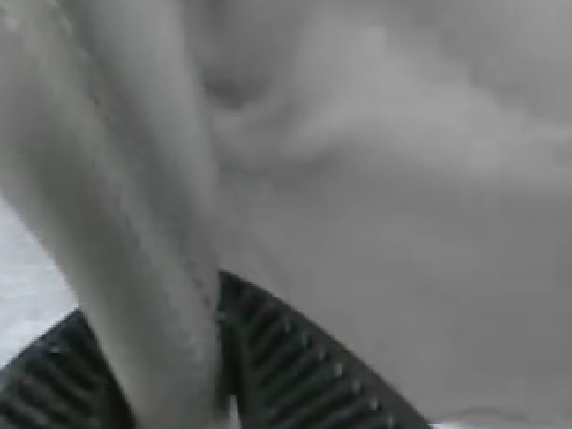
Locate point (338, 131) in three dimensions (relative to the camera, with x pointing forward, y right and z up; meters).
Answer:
(0.139, 0.009, 0.014)

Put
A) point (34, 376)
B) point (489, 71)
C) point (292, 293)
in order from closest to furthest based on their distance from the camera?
point (34, 376) < point (489, 71) < point (292, 293)

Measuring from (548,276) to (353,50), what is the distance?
0.189ft

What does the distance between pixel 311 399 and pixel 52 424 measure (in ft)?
0.105

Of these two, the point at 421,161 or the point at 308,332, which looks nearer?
the point at 308,332

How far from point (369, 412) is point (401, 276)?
0.058 meters

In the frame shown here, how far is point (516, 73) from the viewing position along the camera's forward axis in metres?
0.135

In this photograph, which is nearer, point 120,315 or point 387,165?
point 120,315

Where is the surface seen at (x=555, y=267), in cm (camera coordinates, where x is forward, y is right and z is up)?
(15.3, 5.0, -1.0)

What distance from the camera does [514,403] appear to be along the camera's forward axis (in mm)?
170

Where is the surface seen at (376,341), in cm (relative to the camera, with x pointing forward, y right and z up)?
(16.2, 1.8, -2.5)

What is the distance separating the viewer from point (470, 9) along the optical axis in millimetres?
130

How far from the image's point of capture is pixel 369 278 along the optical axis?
15.4 cm

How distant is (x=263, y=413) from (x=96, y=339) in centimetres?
2.7

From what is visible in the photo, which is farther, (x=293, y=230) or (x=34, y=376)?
(x=293, y=230)

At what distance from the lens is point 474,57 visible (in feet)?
0.441

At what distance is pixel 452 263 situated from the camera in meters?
0.152

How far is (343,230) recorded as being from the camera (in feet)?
0.490

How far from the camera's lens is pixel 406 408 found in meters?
0.099

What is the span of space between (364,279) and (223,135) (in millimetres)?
39

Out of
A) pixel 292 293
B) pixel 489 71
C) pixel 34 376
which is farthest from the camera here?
pixel 292 293

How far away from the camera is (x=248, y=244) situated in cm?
15.1
